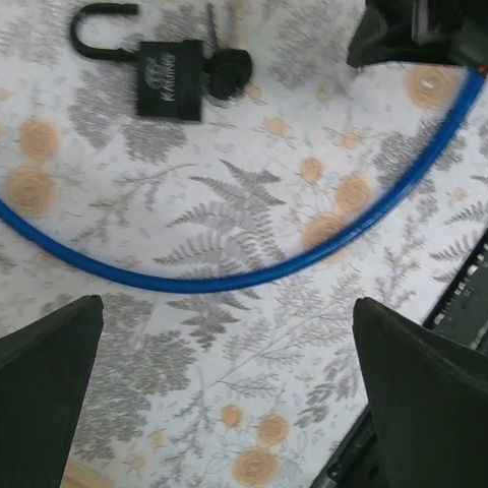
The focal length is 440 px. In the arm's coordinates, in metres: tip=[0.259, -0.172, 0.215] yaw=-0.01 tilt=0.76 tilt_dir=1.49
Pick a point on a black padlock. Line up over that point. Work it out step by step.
Black padlock: at (170, 61)
Going straight down, the gripper lands at: (212, 243)
Error right in the picture ~ -0.030 m
Error up in the picture ~ 0.131 m
Picture right, in the arm's axes = (cos(yaw), sin(yaw)) = (cos(-0.01), sin(-0.01)) = (1.000, -0.010)
Picture up, in the arm's axes = (-sin(yaw), cos(yaw)) = (0.010, 1.000)
Move = error right * picture right + error up * picture up = -0.030 * (1.000, -0.010) + 0.131 * (0.010, 1.000) = (-0.029, 0.131) m
New position = tip + move = (0.259, -0.172) + (-0.029, 0.131) = (0.230, -0.041) m
Length of the move = sqrt((-0.029)**2 + 0.131**2) = 0.134 m
Lined up already (within 0.02 m)? 0.134 >= 0.02, so no
